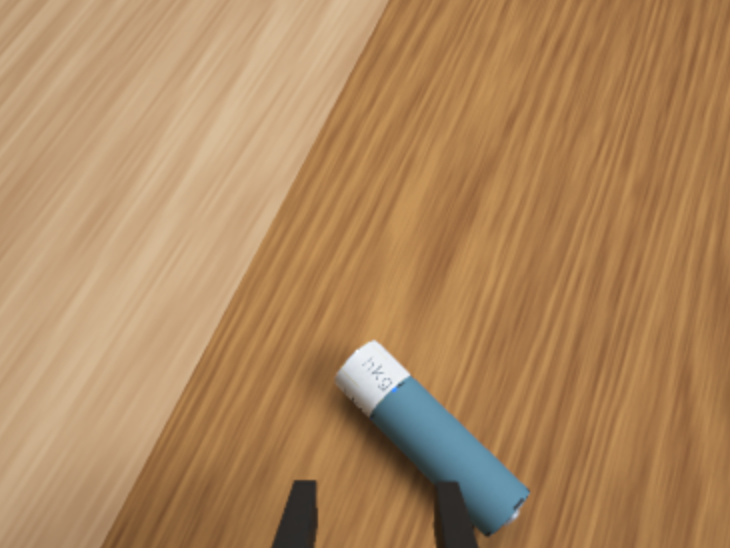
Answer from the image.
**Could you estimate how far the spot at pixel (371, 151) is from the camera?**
about 18.5 centimeters

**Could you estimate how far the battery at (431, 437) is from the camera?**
about 13.5 centimeters

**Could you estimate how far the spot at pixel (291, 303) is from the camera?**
about 16.4 centimeters

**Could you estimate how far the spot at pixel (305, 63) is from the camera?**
about 20.0 centimeters

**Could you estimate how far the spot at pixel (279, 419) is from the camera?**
about 15.1 centimeters

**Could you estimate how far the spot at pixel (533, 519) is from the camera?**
about 14.0 centimeters

